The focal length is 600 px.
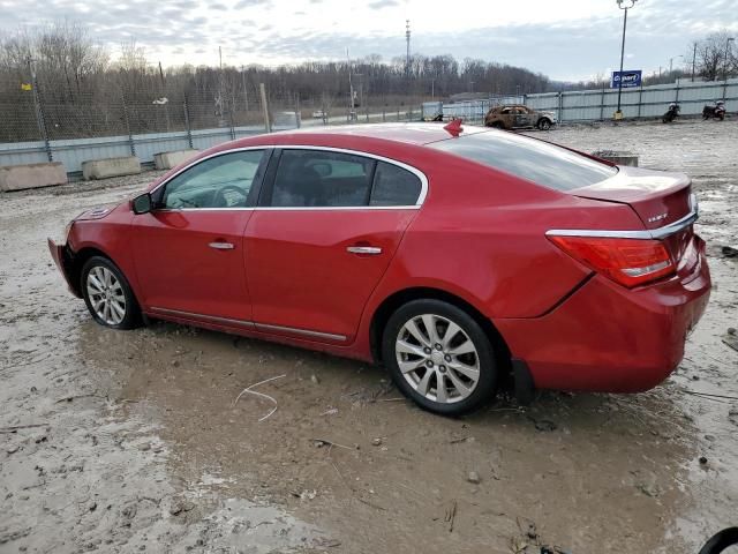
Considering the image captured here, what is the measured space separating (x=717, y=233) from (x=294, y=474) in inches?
263

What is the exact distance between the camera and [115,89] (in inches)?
914

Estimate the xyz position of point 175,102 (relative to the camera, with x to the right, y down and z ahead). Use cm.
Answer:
(-770, -697, 2405)

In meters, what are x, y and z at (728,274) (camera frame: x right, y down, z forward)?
(3.49, -0.03, 5.86)

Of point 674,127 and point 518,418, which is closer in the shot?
point 518,418

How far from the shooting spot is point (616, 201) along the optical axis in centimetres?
286

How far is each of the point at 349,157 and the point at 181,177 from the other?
1517mm

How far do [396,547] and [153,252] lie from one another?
2969 millimetres

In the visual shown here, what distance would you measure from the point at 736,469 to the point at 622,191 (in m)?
1.44

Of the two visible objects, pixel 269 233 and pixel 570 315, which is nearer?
pixel 570 315

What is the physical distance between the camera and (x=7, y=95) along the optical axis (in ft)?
61.4

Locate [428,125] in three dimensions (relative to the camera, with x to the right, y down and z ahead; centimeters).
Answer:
(41, -105, 416)

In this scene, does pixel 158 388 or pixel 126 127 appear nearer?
pixel 158 388

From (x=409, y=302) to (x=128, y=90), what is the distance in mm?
23532

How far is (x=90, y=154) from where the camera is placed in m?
20.5

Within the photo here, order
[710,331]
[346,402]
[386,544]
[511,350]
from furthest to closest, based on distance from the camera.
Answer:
[710,331] → [346,402] → [511,350] → [386,544]

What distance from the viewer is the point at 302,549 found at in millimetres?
2500

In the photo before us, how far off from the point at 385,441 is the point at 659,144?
2187cm

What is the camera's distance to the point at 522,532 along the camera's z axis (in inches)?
99.8

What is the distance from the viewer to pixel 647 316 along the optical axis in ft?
8.90

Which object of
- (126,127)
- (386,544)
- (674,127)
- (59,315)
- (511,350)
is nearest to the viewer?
(386,544)

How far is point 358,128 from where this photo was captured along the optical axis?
13.1ft

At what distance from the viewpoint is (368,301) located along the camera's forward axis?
3455 millimetres
